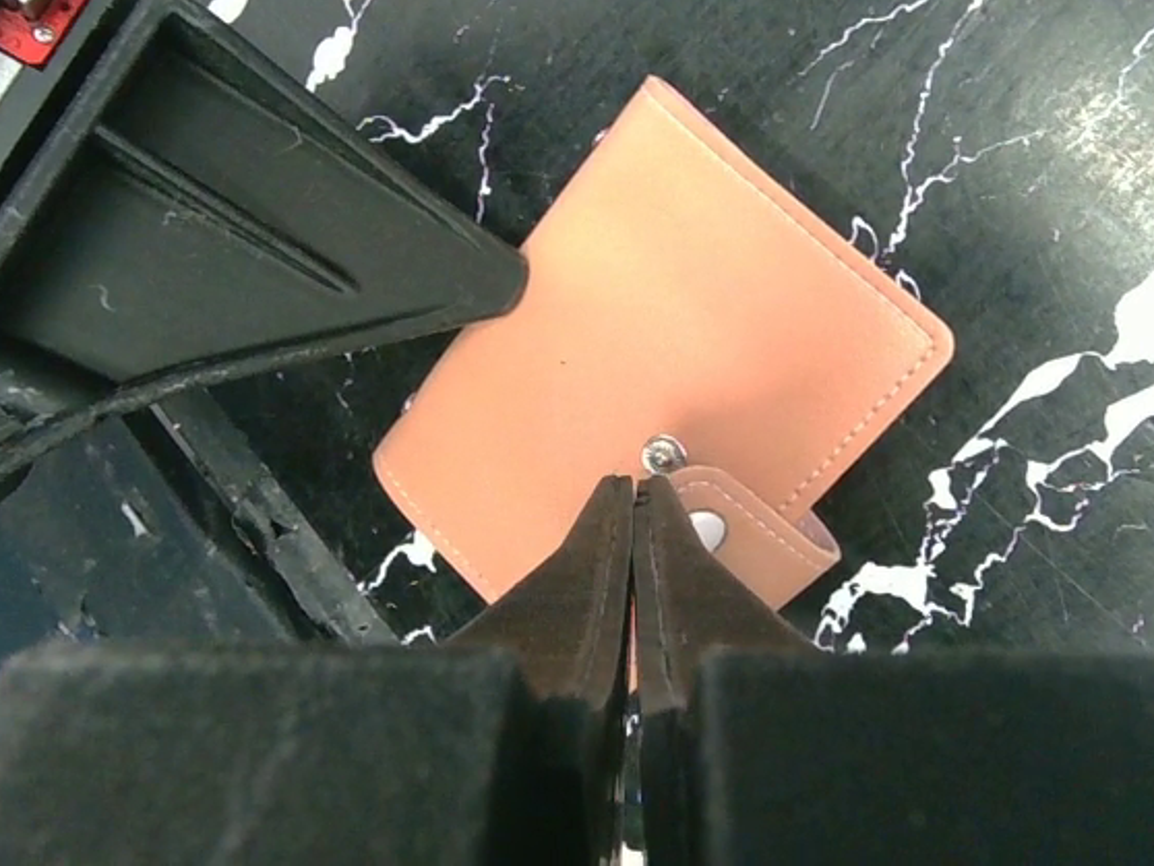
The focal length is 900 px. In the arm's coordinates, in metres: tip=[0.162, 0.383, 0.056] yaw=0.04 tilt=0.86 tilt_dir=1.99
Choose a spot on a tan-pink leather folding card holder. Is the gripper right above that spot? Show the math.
Tan-pink leather folding card holder: at (706, 354)
Spot straight below the gripper: (679, 469)
Gap right in the image: about 0.006 m
Gap up in the image: about 0.022 m
Image right, in the arm's axes = (cos(yaw), sin(yaw)) = (cos(0.04), sin(0.04)) = (0.999, 0.040)
Image up, in the arm's axes = (-sin(yaw), cos(yaw)) = (-0.040, 0.999)
Move = gap right * image right + gap up * image up = 0.006 * (0.999, 0.040) + 0.022 * (-0.040, 0.999) = (0.005, 0.022) m
Target = tip + move = (0.162, 0.383) + (0.005, 0.022) = (0.167, 0.405) m
Distance to move = sqrt(0.005^2 + 0.022^2) = 0.023 m
Lined up (within 0.02 m)? 0.023 >= 0.02, so no
